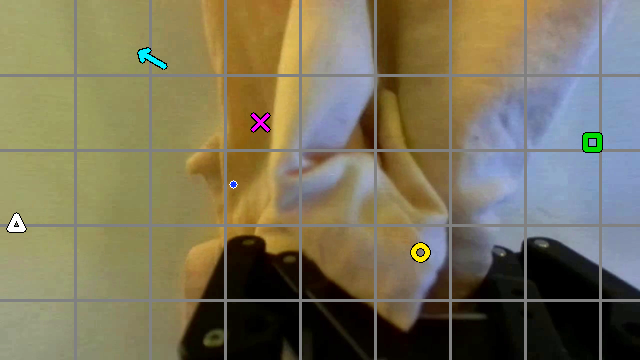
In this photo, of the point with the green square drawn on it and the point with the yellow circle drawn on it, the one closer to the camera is the point with the yellow circle drawn on it.
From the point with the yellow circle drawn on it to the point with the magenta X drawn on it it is 10 cm.
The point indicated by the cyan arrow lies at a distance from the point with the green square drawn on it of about 23 cm.
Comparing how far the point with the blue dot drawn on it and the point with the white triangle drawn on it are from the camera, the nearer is the point with the blue dot drawn on it.
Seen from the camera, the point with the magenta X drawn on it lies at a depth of 17 cm.
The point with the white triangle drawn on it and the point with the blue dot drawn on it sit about 14 cm from each other.
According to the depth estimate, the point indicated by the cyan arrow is 18 cm from the camera.
